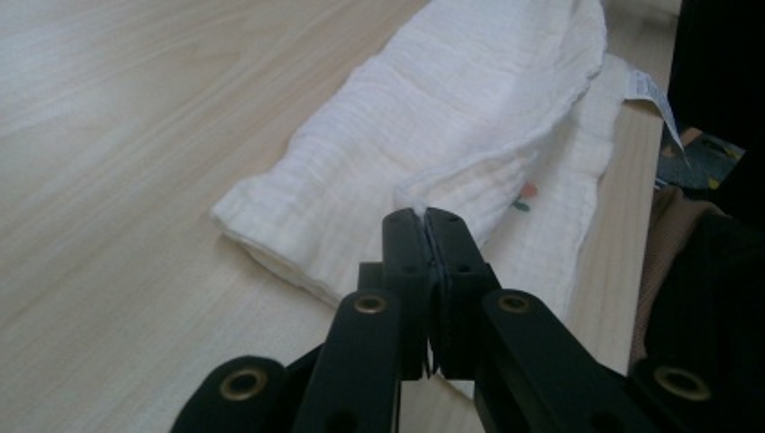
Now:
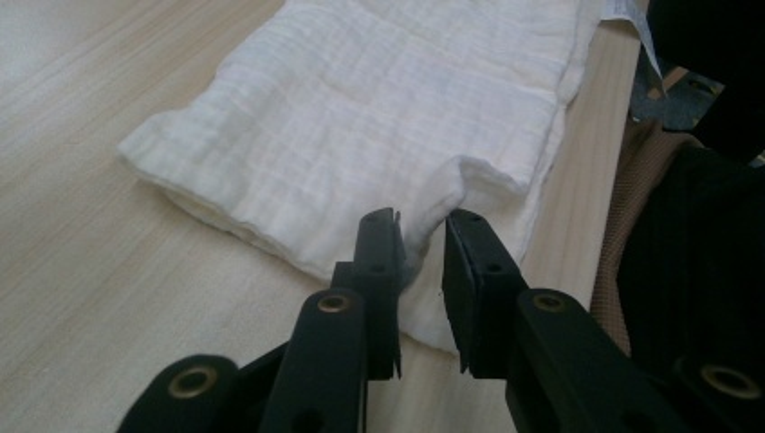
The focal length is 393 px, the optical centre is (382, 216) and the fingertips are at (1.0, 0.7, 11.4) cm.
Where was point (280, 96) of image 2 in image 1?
[347, 166]
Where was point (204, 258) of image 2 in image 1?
[279, 309]
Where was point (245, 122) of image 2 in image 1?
[318, 189]
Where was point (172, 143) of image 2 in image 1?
[257, 206]
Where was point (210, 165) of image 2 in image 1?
[289, 227]
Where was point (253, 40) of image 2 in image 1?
[323, 115]
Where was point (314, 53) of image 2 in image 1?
[375, 127]
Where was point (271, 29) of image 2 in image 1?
[338, 105]
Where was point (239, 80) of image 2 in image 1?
[313, 151]
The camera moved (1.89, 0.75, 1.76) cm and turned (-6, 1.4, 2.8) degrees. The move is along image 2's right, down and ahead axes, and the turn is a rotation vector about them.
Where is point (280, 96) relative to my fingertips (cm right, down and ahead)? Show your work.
Match in image 1: (347, 166)
Lens distortion: small
Without the rotation = (347, 166) rotated by (6, -1.4, -2.8) degrees = (333, 125)
Disparity in x = 333 - 280 = 53 px
Pixels from centre = 333 - 382 = -49 px
Depth = (focal length * move right - pixels from centre * move ahead) / disparity = (393 * 1.89 - (-49) * 1.76) / 53 = (742.77 - (-86.24)) / 53 = 829.01 / 53 = 15.6 cm
Right of the camera = (x - centre x) * depth / focal length = (280 - 382) * 15.6 / 393 = -4.0 cm
Down from the camera = (y - centre y) * depth / focal length = (96 - 216) * 15.6 / 393 = -4.8 cm
Offset = (right, down, depth) - fingertips = (-4.0, -4.8, 15.6) - (1.0, 0.7, 11.4) = (-5.0, -5.5, 4.2) cm
If I closed now, would that point be between the fingertips? no
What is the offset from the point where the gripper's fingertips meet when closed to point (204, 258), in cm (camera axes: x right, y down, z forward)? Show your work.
Match in image 1: (279, 309)
Lens distortion: small
Without the rotation = (279, 309) rotated by (6, -1.4, -2.8) degrees = (274, 272)
Disparity in x = 274 - 204 = 70 px
Pixels from centre = 274 - 382 = -108 px
Depth = (focal length * move right - pixels from centre * move ahead) / disparity = (393 * 1.89 - (-108) * 1.76) / 70 = (742.77 - (-190.08)) / 70 = 932.85 / 70 = 13.3 cm
Right of the camera = (x - centre x) * depth / focal length = (204 - 382) * 13.3 / 393 = -6.0 cm
Down from the camera = (y - centre y) * depth / focal length = (258 - 216) * 13.3 / 393 = 1.4 cm
Offset = (right, down, depth) - fingertips = (-6.0, 1.4, 13.3) - (1.0, 0.7, 11.4) = (-7.0, 0.7, 1.9) cm
If I closed now, would that point be between the fingertips? no
